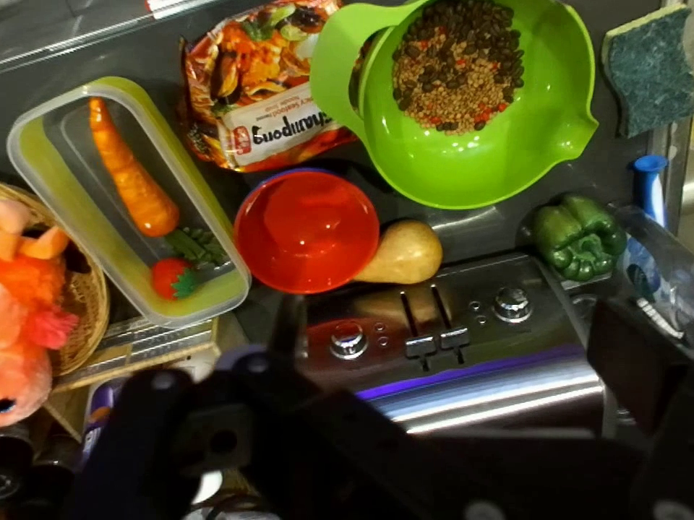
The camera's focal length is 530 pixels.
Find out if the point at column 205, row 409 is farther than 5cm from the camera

Yep.

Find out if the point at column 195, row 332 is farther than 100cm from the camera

Nope.

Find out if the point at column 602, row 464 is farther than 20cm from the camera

Nope.

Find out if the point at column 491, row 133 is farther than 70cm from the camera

Nope.

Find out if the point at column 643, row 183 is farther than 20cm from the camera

Yep.

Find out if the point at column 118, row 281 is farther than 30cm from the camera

Yep.

